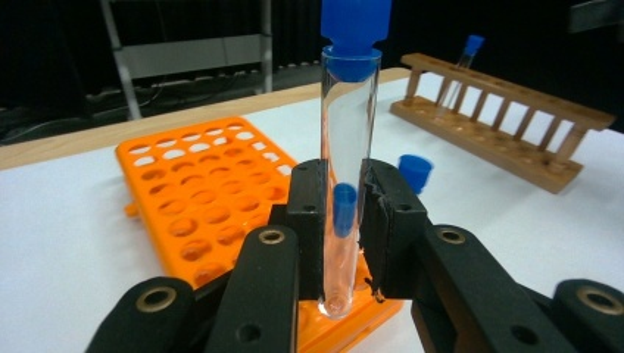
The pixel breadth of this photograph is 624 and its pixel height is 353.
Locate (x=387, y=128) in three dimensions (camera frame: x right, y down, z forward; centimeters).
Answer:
(10.6, -6.8, 44.7)

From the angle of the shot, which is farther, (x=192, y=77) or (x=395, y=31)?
(x=192, y=77)

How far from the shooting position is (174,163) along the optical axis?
261mm

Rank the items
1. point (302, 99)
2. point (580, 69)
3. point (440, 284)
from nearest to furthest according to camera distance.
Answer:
1. point (440, 284)
2. point (302, 99)
3. point (580, 69)

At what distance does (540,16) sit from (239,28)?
5.608ft

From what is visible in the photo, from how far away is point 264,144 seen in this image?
30.0 centimetres

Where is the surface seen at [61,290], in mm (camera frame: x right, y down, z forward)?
(-171, 77, 216)

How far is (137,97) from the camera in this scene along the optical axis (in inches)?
74.63

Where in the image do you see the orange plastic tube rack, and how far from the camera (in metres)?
(199, 199), 0.232 metres

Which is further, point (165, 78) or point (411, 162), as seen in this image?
point (165, 78)

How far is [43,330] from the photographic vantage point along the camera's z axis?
194 mm

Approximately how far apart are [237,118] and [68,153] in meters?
0.215

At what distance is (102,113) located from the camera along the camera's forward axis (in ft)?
5.618

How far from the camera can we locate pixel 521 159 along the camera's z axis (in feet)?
1.228

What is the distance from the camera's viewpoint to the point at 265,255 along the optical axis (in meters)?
0.066

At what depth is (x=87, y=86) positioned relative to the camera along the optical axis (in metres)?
1.807

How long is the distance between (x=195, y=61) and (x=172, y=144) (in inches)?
62.79

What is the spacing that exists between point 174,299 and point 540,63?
1112mm

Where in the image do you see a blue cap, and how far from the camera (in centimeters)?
(345,209), 8.1 centimeters
